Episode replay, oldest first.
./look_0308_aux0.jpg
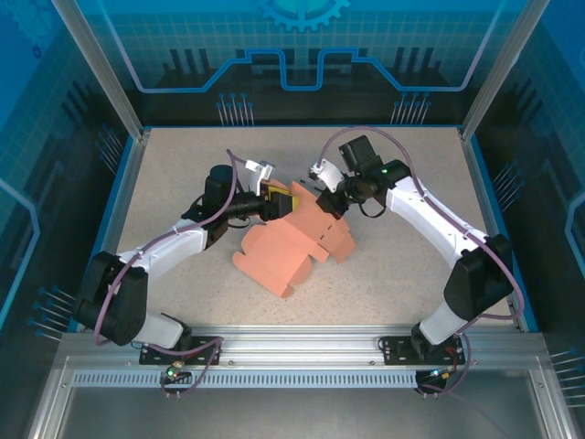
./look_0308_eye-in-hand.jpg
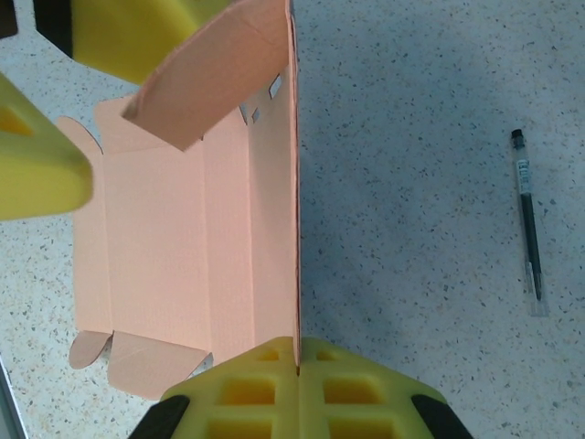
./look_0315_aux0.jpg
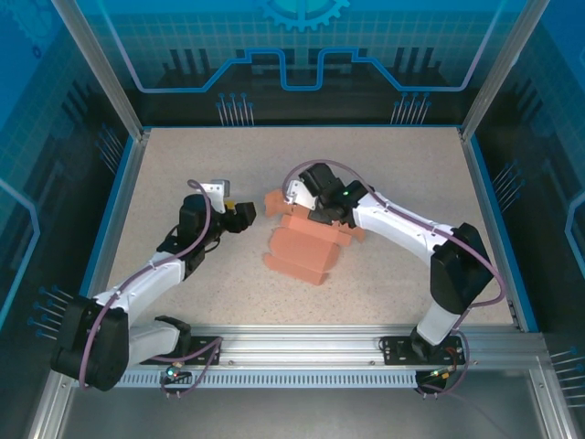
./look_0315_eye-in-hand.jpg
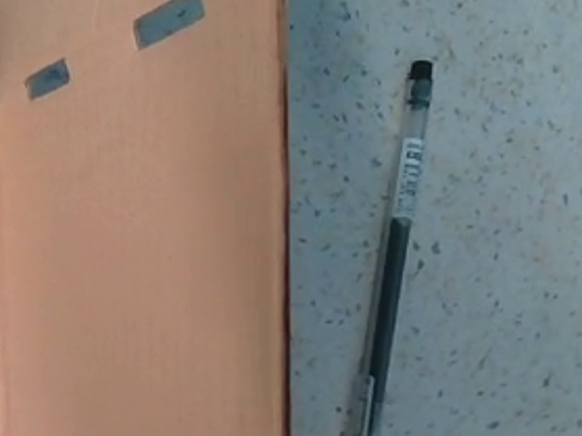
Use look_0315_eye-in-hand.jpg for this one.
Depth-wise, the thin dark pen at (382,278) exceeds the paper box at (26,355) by 8.6 cm.
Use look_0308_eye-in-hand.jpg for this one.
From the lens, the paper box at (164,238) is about 26.3 cm away.
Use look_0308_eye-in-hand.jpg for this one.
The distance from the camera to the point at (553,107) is 28.6 cm.
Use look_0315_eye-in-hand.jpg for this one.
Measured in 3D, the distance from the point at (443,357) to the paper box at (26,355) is 15.4 cm.
